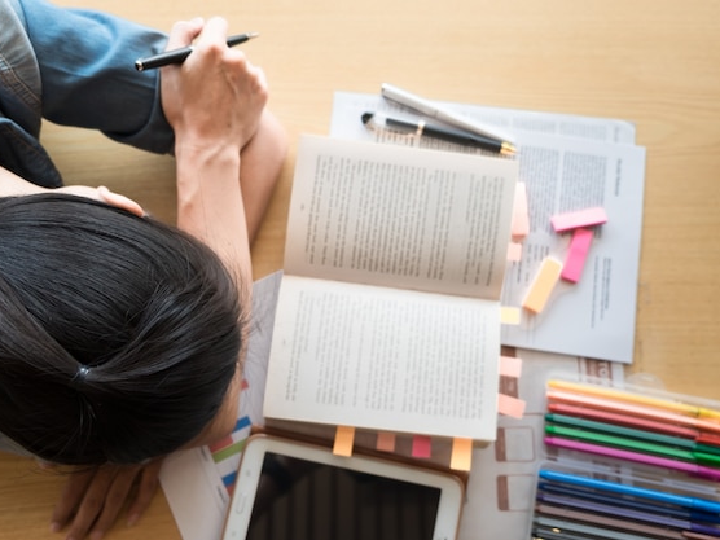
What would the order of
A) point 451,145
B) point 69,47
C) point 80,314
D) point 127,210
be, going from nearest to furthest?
point 80,314 → point 127,210 → point 69,47 → point 451,145

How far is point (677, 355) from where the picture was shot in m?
0.68

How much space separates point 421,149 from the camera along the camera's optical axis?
0.68 metres

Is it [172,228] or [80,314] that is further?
[172,228]

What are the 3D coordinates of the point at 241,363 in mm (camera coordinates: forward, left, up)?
(652, 111, -88)

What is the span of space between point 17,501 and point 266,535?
24 centimetres

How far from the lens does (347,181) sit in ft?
2.23

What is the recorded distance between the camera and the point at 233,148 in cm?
66

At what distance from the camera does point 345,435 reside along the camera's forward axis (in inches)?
25.7

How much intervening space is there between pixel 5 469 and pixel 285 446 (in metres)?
0.27

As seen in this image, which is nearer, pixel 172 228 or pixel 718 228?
pixel 172 228

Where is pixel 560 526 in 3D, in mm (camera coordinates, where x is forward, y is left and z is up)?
(650, -188, -241)

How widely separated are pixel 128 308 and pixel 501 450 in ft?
1.32

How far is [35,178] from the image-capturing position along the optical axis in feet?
2.05

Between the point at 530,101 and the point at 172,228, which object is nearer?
the point at 172,228

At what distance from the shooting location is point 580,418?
0.67 meters

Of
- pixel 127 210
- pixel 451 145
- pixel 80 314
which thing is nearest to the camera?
pixel 80 314

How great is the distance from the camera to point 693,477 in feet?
2.18

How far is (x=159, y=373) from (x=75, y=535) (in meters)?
0.32

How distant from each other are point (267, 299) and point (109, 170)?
216 mm

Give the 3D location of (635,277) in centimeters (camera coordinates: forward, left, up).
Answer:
(69, -28, -1)

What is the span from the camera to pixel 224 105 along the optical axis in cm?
66

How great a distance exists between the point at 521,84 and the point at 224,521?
53cm
